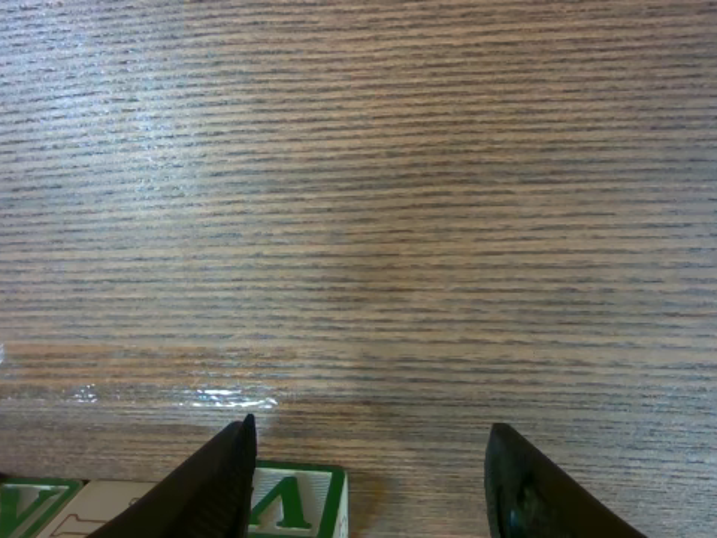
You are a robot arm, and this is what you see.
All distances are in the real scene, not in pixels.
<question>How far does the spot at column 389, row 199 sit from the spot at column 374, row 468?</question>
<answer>7.5 centimeters.</answer>
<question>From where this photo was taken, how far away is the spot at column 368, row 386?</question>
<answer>12.9 centimeters.</answer>
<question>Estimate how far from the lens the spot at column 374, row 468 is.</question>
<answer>13.5 centimeters.</answer>
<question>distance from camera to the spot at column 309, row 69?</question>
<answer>11.1 centimeters.</answer>
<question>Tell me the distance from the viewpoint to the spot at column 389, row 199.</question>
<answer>11.6 centimeters.</answer>
